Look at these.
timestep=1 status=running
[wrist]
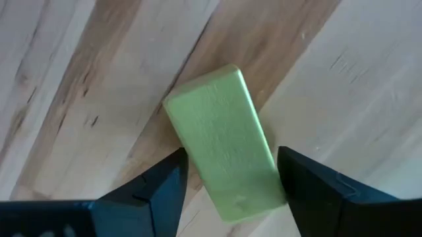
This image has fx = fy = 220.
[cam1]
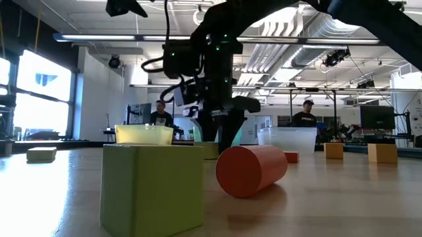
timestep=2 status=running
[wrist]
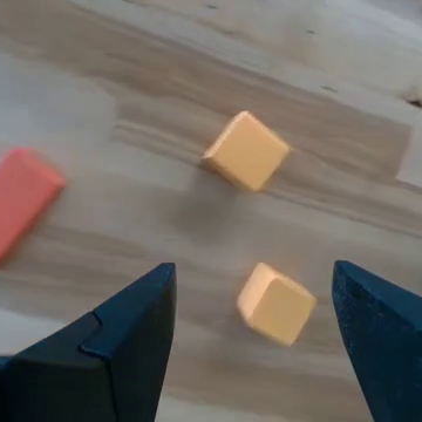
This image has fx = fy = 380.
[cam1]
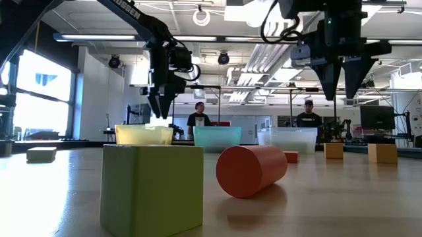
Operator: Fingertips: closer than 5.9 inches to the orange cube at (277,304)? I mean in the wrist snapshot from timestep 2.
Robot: yes
